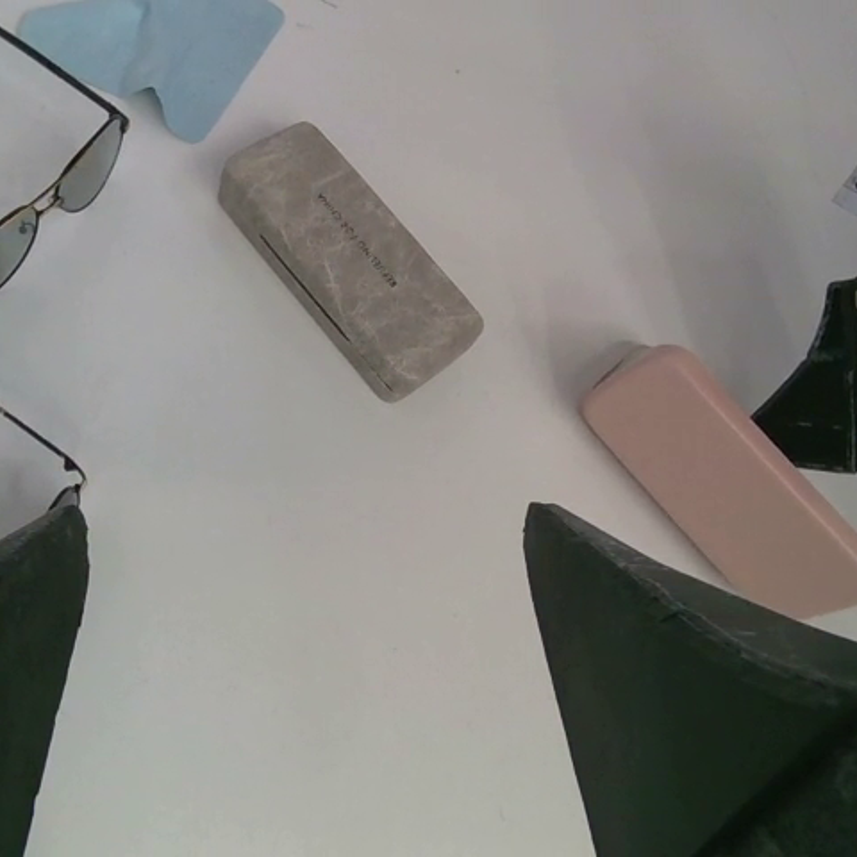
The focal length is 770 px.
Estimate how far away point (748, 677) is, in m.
0.073
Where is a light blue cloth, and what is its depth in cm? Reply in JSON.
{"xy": [181, 49], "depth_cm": 47.1}
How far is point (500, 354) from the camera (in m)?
0.455
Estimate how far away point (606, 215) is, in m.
0.517
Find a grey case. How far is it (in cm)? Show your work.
Location: (375, 293)
Edge pixels: (254, 145), (441, 370)
Size in pixels = √((441 − 254)² + (370 − 145)²) = 293 px
Actual size ≈ 16.0 cm
Depth = focal length × actual size ÷ size in pixels = 770 × 16.0 ÷ 293 = 42.0 cm
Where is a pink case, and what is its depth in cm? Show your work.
Location: (748, 509)
Edge pixels: (619, 367), (839, 608)
Size in pixels = √((839 − 619)² + (608 − 367)²) = 326 px
Actual size ≈ 16.4 cm
Depth = focal length × actual size ÷ size in pixels = 770 × 16.4 ÷ 326 = 38.7 cm
